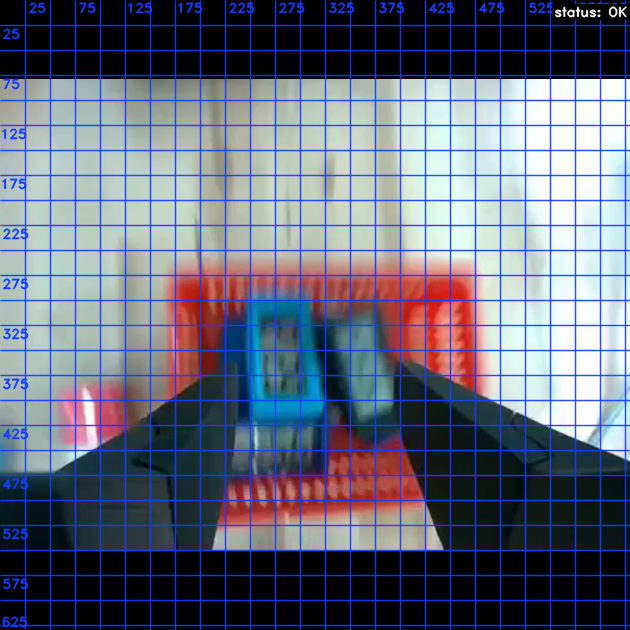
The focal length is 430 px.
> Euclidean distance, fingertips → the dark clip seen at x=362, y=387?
10.8 centimeters
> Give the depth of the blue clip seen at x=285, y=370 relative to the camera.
21.1 centimeters
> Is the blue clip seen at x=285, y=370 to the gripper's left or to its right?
Left
